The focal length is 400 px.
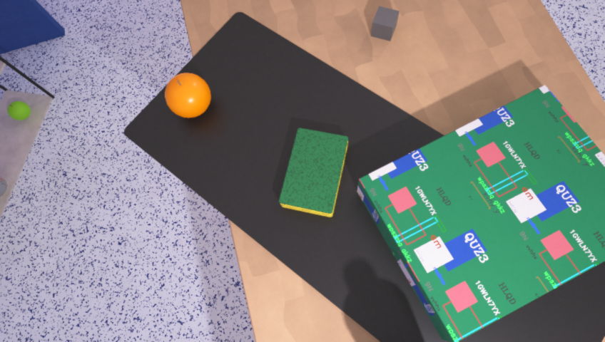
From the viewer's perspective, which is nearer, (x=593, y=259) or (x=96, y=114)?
(x=593, y=259)

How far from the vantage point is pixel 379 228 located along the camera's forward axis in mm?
537

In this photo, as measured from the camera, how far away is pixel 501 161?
498 mm

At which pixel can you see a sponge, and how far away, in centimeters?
(314, 172), 55.0 centimeters

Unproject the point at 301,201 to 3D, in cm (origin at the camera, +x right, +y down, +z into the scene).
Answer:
(-0.1, 4.1, 53.8)

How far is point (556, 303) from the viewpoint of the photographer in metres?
0.49

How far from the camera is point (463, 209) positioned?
0.48 m

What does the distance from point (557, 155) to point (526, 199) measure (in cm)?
7.3

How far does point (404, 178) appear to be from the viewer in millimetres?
502

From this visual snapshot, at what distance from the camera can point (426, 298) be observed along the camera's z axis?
1.532 ft

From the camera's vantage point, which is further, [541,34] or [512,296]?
[541,34]

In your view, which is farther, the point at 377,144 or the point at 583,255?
the point at 377,144

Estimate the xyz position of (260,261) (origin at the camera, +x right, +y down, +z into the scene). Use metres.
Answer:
(-0.057, 0.124, 0.546)

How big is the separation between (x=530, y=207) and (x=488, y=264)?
0.291 feet

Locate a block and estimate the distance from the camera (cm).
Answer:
(384, 23), 61.6 cm

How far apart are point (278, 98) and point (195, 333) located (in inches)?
33.00

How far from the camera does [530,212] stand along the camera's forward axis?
1.557 feet

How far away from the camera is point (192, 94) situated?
575 millimetres

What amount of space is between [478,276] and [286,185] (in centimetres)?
26.2
